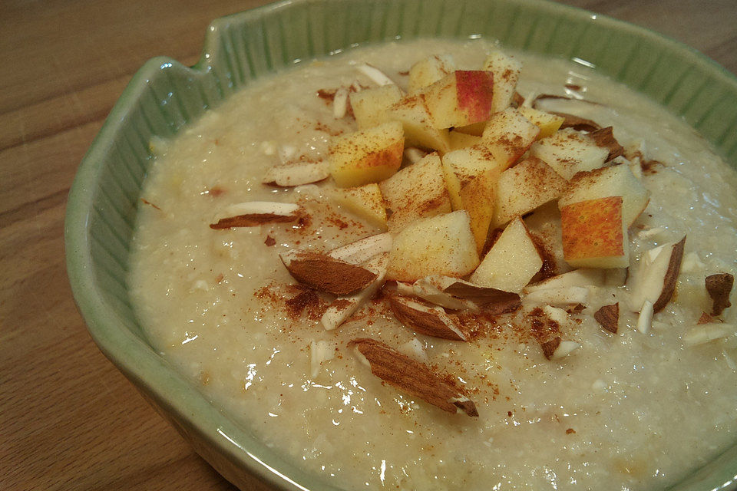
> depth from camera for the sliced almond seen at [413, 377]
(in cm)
10.5 centimeters
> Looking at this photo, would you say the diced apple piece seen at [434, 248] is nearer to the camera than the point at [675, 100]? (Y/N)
Y
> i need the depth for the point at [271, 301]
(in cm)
11.8 centimeters
